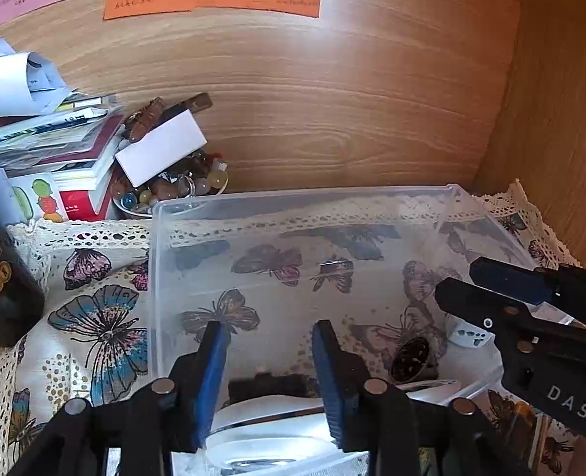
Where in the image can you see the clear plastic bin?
(319, 212)

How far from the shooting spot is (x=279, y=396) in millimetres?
129

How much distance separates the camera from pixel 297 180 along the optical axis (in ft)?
1.167

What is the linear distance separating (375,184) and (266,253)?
212 millimetres

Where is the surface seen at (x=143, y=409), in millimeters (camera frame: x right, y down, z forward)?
(-37, 43, 59)

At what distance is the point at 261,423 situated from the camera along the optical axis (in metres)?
0.111

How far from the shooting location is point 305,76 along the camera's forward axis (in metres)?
0.282

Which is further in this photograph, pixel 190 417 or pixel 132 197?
pixel 132 197

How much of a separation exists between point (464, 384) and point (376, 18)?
1.150 feet

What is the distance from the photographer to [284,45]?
254 mm

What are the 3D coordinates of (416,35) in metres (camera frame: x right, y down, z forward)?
(0.148, -0.237, 0.271)

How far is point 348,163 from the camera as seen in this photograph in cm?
36.2

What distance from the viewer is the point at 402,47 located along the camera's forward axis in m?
0.278

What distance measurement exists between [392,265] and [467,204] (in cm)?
9.0

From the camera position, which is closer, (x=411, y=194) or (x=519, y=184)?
(x=411, y=194)

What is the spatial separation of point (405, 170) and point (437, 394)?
32.0 cm

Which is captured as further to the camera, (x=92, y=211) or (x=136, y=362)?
(x=92, y=211)

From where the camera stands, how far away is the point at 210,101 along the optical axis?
0.258 metres
